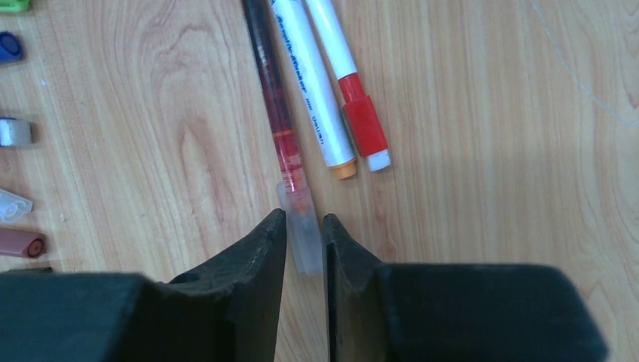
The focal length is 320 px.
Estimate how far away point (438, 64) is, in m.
0.14
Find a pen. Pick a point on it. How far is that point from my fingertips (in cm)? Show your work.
Where the fingertips would meet: at (303, 218), depth ≈ 14.9 cm
Pen: at (313, 81), depth ≈ 13.2 cm
Forward = object depth - fingertip depth = 13.2 - 14.9 = -1.7 cm
Right of the fingertips ≈ 0.5 cm
Down from the fingertips ≈ -5.8 cm
Total distance = sqrt(forward^2 + right^2 + down^2) = sqrt((-1.7)^2 + 0.5^2 + (-5.8)^2) = 6.1 cm
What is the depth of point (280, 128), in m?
0.14
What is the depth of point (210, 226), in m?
0.15
